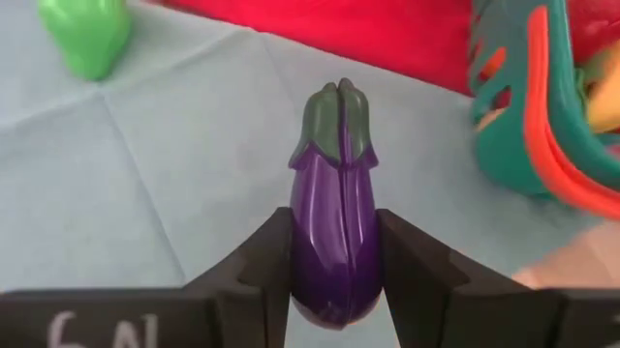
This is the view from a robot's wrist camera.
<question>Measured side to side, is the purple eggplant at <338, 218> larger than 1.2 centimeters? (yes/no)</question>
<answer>yes</answer>
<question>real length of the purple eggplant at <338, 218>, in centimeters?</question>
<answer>around 7.7 centimeters</answer>
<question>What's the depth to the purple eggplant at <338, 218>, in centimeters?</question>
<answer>around 9.1 centimeters</answer>
